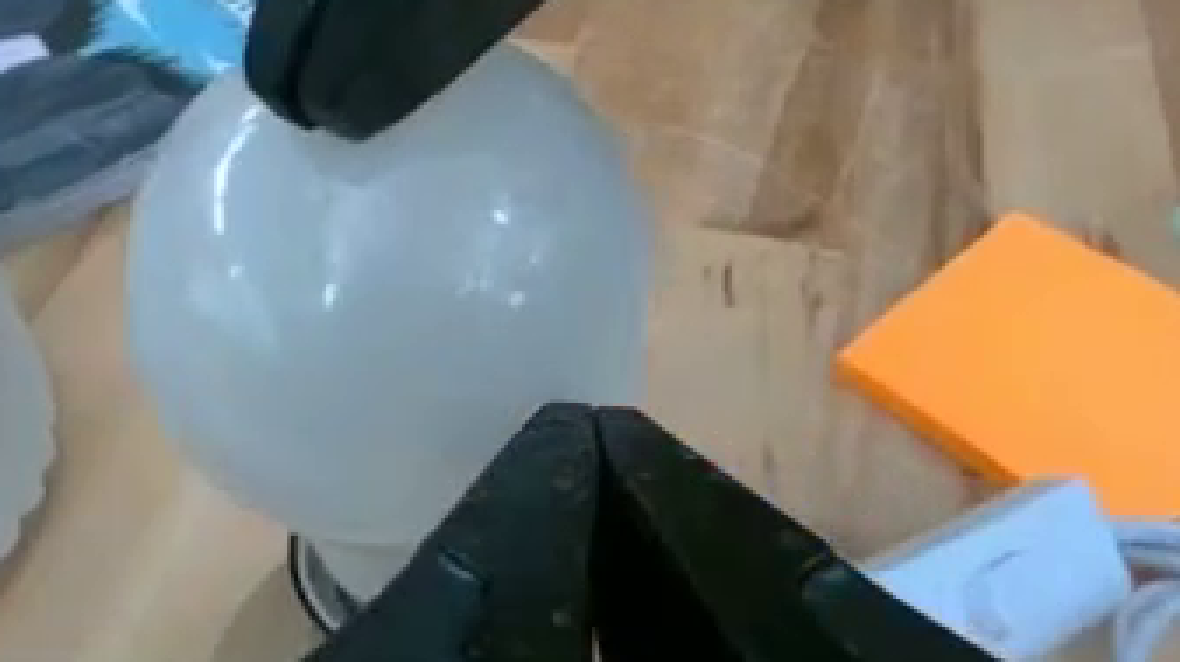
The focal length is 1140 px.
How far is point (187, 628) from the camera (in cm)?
23.4
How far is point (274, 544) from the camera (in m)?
0.248
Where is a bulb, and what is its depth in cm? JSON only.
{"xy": [386, 285], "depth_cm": 11.2}
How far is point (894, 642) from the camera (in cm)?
6.2
